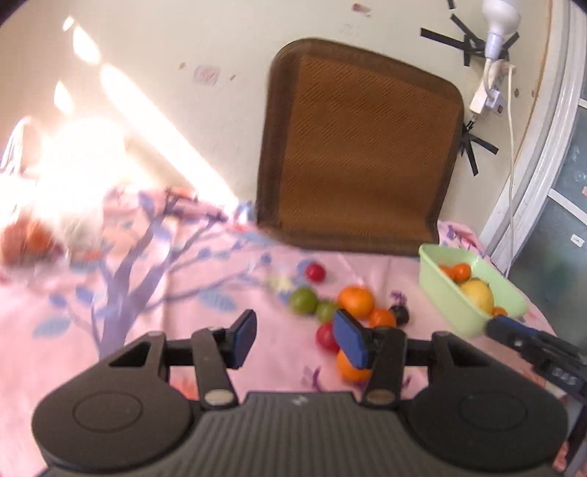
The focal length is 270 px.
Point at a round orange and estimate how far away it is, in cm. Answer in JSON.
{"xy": [357, 300], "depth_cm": 27.9}
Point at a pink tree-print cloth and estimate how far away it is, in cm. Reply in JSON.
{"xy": [176, 267], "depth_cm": 28.8}
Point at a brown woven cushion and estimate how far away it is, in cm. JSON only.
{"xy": [361, 136], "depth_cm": 41.6}
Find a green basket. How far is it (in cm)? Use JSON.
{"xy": [467, 320], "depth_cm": 29.4}
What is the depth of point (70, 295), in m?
0.198
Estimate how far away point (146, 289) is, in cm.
24.3
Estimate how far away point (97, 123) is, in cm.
29.5
